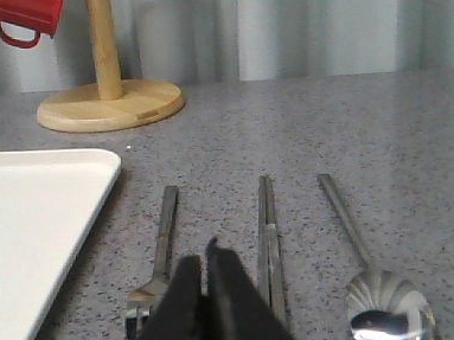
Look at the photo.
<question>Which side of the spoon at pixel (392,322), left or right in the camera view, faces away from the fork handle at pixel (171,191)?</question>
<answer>Right.</answer>
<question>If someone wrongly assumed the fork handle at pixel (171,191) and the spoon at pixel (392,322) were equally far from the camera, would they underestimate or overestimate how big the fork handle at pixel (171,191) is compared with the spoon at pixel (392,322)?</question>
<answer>Underestimate.</answer>
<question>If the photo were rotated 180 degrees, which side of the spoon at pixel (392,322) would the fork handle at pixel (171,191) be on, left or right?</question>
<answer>Right.</answer>
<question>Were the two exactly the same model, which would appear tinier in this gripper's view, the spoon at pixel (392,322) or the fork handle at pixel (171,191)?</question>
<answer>The fork handle.</answer>
